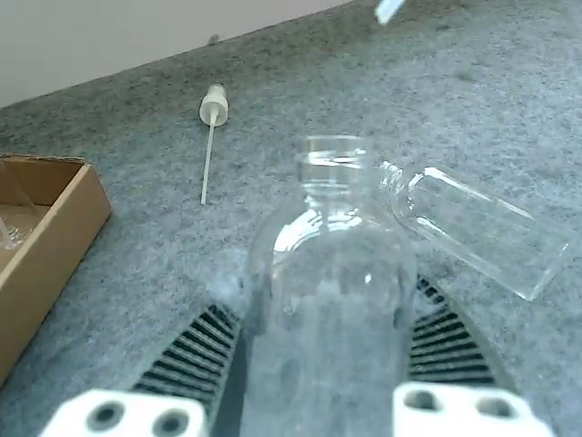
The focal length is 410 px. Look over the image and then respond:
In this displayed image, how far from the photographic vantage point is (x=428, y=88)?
368mm

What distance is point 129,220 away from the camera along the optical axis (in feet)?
0.904

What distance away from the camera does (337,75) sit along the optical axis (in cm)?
39.3

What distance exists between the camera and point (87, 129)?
1.156 ft

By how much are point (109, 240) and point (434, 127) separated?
0.254 meters

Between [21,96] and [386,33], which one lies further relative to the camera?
[386,33]

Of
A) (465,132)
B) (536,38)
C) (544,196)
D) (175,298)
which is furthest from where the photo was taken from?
(536,38)

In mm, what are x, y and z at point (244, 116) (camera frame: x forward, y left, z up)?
(354, 41, 88)

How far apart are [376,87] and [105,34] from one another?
264 mm

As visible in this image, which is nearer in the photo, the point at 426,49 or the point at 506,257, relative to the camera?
the point at 506,257

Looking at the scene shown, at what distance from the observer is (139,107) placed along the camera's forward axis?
37.1 cm

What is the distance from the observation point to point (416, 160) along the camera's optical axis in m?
0.301

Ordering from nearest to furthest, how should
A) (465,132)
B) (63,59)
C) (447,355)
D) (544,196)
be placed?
(447,355)
(544,196)
(465,132)
(63,59)

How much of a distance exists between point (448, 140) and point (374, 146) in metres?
0.057

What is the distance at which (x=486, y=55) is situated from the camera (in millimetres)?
403

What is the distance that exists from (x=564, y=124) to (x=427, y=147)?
0.113 meters

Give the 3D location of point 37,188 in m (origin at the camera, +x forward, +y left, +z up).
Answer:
(0.276, 0.170, 0.020)

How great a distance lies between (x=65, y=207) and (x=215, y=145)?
128 mm

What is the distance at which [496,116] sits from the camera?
333 mm

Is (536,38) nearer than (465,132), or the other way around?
(465,132)

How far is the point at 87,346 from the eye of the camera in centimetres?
21.4

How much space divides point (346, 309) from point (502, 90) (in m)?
0.336

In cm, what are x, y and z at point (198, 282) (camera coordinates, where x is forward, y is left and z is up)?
(23.8, 5.4, -3.7)
